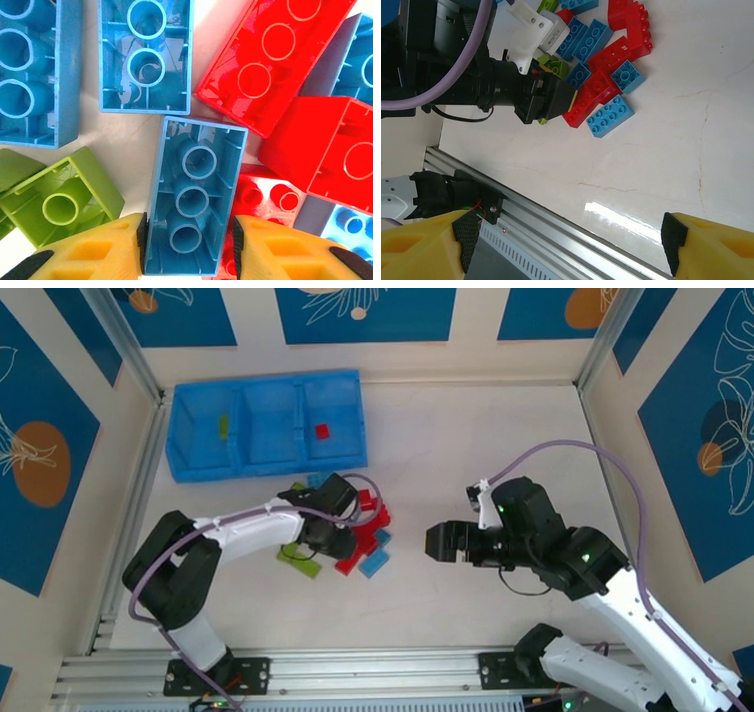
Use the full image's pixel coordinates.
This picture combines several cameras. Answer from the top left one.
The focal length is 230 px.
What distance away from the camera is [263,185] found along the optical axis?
4.12 inches

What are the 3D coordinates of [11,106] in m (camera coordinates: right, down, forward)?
(-0.061, -0.012, 0.079)

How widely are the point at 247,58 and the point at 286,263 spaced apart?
0.074 m

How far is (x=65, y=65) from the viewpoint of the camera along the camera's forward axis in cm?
7.8

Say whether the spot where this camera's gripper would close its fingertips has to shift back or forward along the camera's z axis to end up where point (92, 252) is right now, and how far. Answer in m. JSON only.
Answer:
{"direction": "back", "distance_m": 0.022}

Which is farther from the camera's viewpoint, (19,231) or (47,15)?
(19,231)

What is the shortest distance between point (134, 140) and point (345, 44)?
0.312 feet

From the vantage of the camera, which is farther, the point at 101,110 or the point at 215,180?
the point at 215,180

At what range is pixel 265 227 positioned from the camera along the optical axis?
0.076 metres

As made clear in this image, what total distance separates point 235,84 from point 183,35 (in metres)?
0.028

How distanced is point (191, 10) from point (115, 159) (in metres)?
0.068

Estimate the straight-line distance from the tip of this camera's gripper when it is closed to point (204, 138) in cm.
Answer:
3.6

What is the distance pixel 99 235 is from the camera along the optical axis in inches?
2.84

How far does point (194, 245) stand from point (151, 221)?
0.070ft

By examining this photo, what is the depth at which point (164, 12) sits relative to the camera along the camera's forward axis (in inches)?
2.98

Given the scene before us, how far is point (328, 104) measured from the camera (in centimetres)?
8.0

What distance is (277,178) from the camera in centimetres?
10.5

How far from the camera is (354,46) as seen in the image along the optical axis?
0.097m

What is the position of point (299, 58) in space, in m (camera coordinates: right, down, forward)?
(0.045, -0.033, 0.091)

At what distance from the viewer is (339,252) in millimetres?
61

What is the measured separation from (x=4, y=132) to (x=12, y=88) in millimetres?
16

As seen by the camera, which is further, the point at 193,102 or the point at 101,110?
the point at 193,102

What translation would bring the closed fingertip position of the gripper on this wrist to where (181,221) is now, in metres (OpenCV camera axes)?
(-0.003, -0.003, -0.003)

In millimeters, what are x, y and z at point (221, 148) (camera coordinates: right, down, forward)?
(14, 4, 96)

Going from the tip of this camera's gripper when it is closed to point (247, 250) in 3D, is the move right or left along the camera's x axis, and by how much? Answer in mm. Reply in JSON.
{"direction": "right", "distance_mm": 18}
